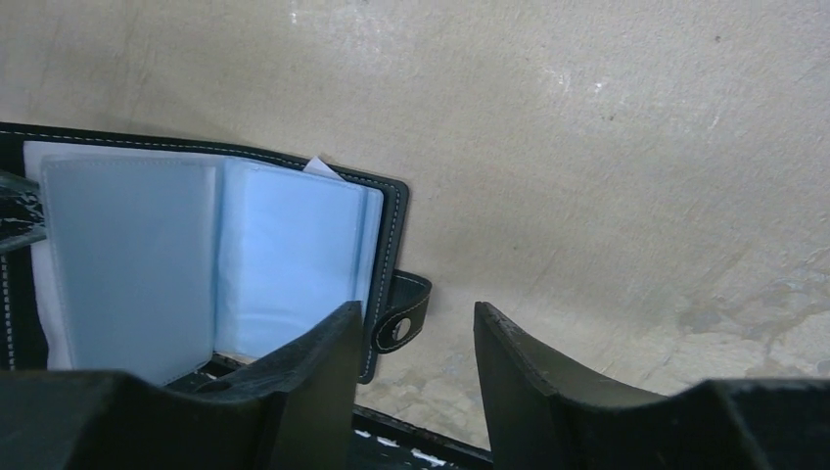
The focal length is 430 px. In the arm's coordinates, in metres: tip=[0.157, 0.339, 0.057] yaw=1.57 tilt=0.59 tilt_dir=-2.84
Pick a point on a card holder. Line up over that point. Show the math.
Card holder: pixel (392, 289)
Going straight down, the gripper lands at: (438, 274)
Gap right in the picture ≈ -0.020 m
Gap up in the picture ≈ -0.007 m
Picture right, in the arm's axes = (cos(yaw), sin(yaw)) = (cos(1.57), sin(1.57)) = (0.001, 1.000)
Picture up, in the arm's axes = (-sin(yaw), cos(yaw)) = (-1.000, 0.001)
Move = gap right × picture right + gap up × picture up = -0.020 × (0.001, 1.000) + (-0.007) × (-1.000, 0.001) = (0.007, -0.020) m
Target = tip + move = (0.157, 0.339) + (0.007, -0.020) = (0.164, 0.319) m
Length of the move = √(0.007² + (-0.020)²) = 0.021 m
Lined up to begin with (within 0.02 m)? 0.021 ≥ 0.02, so no
